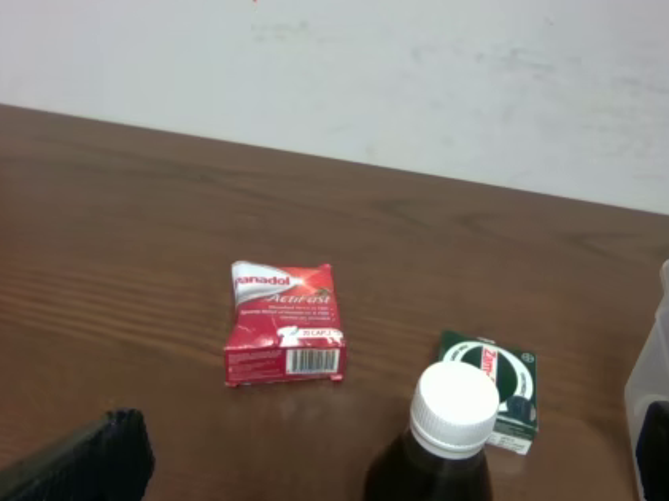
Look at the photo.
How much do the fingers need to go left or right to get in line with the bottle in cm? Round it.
2 centimetres to the right
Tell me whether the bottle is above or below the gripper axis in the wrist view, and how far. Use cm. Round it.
8 centimetres down
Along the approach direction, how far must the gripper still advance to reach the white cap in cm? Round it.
about 6 centimetres
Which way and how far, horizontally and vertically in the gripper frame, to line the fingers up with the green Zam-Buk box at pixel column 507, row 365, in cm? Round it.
8 centimetres to the right, 13 centimetres down
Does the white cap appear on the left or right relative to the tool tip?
right
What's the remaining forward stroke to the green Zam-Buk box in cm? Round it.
about 18 centimetres
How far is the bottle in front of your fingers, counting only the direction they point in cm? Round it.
about 6 centimetres
